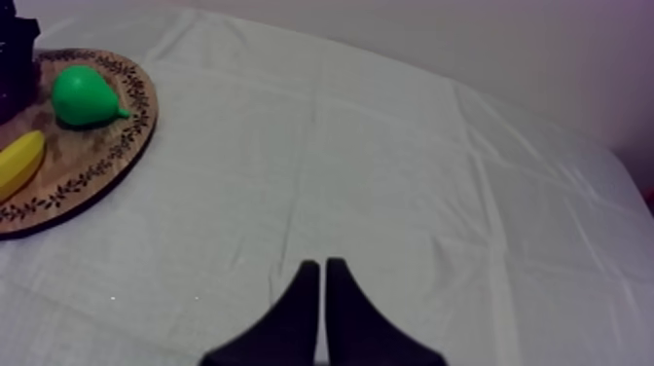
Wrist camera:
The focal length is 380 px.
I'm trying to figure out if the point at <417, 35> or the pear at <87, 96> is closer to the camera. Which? pear at <87, 96>
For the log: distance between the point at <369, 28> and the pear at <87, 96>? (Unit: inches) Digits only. 17
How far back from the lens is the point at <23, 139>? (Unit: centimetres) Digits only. 27
